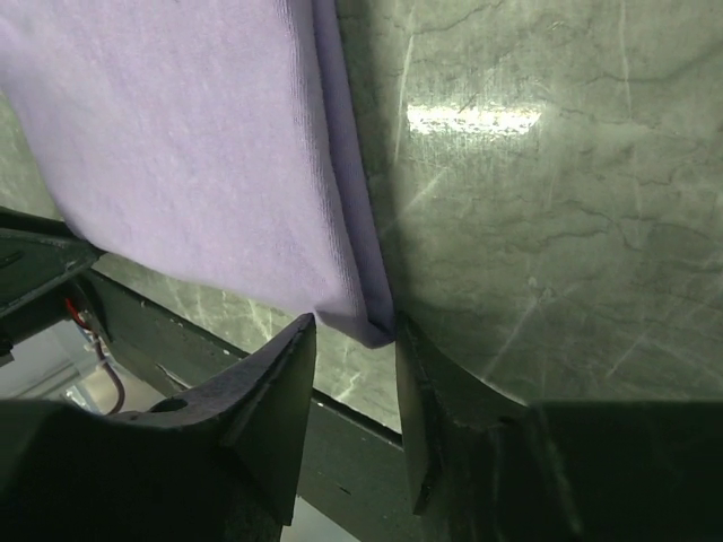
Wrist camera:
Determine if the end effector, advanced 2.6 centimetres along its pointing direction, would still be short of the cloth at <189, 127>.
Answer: Yes
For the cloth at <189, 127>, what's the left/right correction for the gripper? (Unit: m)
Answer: Left by 0.058 metres
